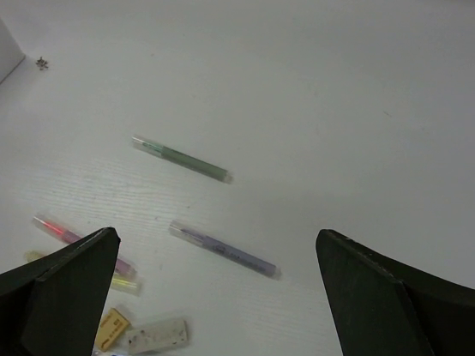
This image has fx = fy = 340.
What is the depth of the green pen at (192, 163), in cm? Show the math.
Physical size ~ 12.2 cm
Opposite edges: (132, 139), (232, 179)
Apparent size = sqrt((232 - 132)**2 + (179 - 139)**2) = 108 px
Distance = focal length * physical size / apparent size = 340 * 12.2 / 108 = 38.4 cm
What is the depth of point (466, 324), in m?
0.059
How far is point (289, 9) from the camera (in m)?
0.465
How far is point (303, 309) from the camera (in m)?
0.320
